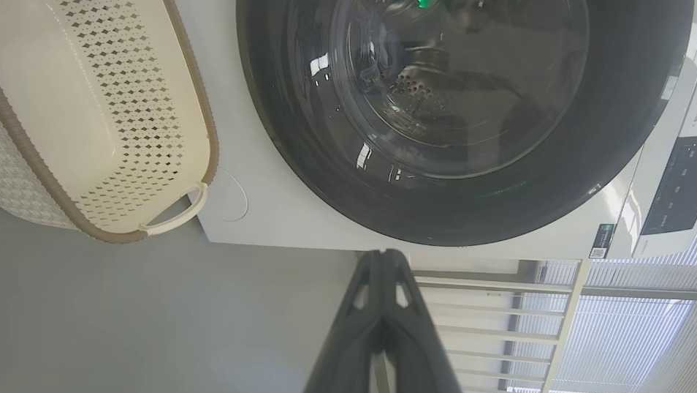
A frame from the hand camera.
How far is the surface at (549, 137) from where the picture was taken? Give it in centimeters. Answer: About 39.0 centimetres
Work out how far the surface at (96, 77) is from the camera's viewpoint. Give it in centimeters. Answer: About 45.3 centimetres
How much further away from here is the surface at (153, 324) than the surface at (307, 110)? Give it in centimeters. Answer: About 13.3 centimetres
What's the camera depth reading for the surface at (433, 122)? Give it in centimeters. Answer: About 45.3 centimetres
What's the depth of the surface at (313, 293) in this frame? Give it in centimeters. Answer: About 117.8 centimetres
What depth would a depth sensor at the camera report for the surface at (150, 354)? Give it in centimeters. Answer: About 54.5 centimetres
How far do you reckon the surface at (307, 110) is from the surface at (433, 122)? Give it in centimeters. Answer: About 15.9 centimetres
